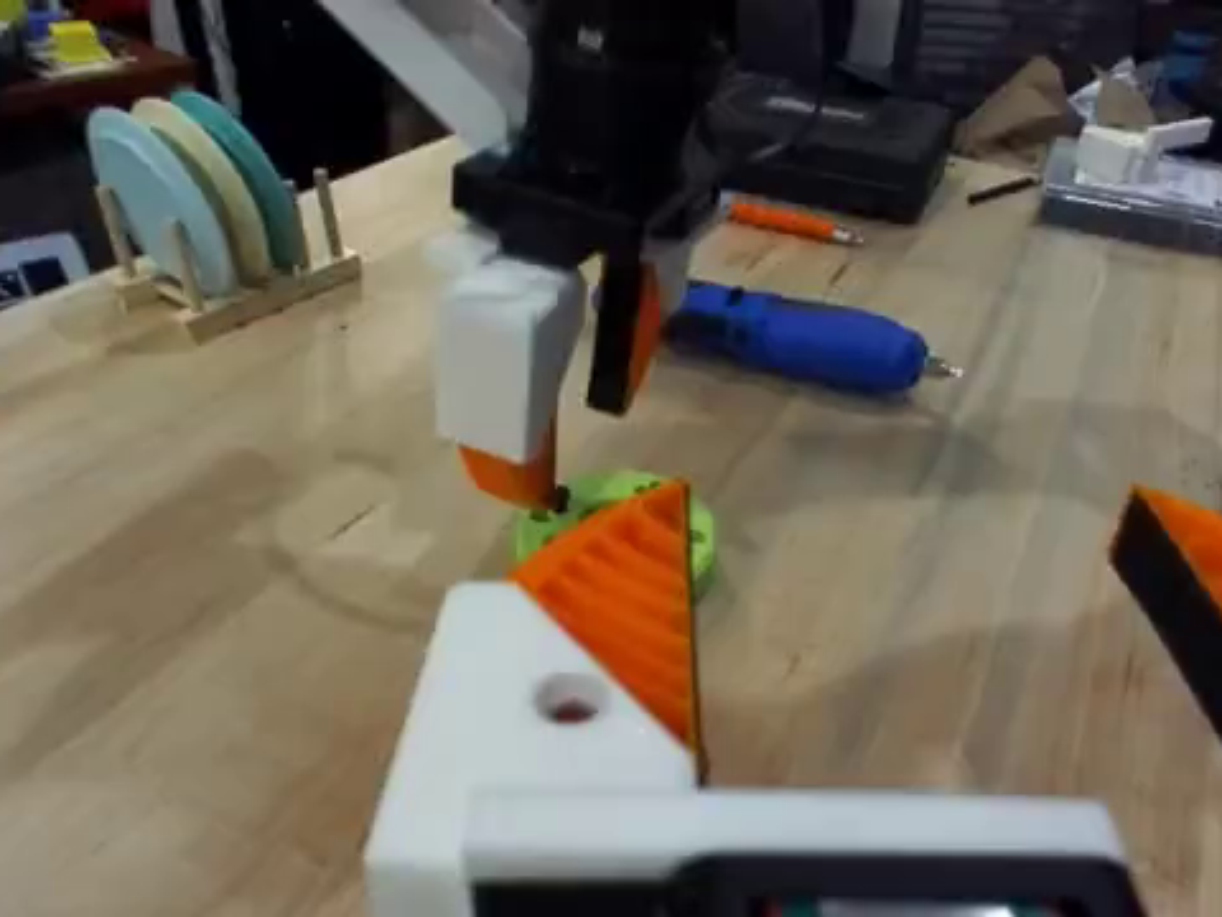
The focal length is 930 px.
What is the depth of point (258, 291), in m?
0.577
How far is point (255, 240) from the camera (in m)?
0.548
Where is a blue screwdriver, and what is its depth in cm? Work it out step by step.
Pixel: (815, 342)
Endpoints: (806, 379), (825, 305)
Span in pixels = √((825 − 806)² + (379 − 305)²) = 76 px
Actual span ≈ 4.4 cm
Distance from the camera = focal length × actual span / span in pixels = 930 × 4.4 / 76 = 53.8 cm
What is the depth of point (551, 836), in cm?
10.1
